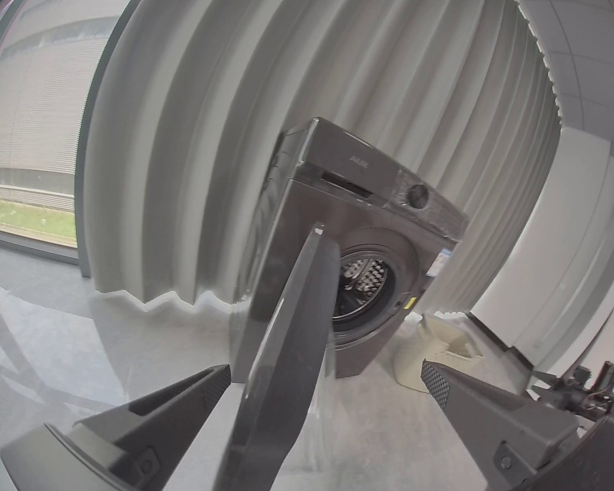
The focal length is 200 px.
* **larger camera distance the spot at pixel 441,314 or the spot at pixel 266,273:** the spot at pixel 441,314
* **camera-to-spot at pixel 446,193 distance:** 1.052 metres
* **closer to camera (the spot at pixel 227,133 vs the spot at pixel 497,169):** the spot at pixel 227,133
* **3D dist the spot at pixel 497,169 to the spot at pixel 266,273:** 1.660 metres
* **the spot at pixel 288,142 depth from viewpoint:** 0.513 metres
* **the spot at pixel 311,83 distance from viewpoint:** 0.623 metres
